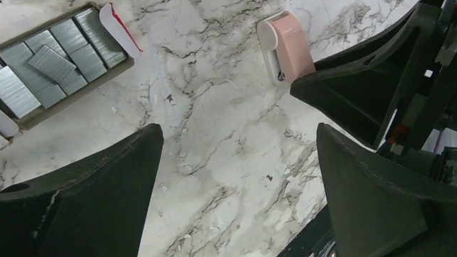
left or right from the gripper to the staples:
left
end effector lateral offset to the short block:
left: 3 inches
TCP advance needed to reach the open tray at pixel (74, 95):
1 inch
